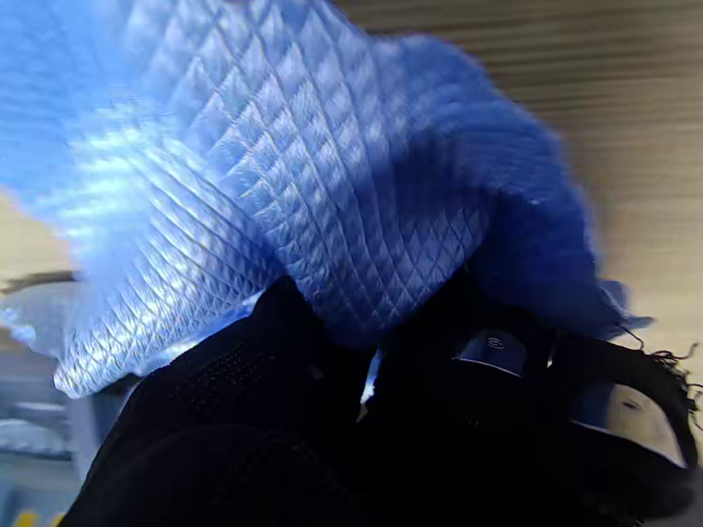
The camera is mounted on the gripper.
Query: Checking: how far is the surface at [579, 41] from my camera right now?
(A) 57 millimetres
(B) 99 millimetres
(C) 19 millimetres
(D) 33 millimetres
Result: A
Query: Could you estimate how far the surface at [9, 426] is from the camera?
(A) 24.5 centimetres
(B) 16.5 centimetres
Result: A
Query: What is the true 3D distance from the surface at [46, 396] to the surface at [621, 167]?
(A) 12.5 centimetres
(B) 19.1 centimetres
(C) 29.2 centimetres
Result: C
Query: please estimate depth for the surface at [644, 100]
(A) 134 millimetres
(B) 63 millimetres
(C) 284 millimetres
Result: B
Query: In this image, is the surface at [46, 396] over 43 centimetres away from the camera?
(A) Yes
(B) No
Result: B
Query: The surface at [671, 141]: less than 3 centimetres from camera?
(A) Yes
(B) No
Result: B
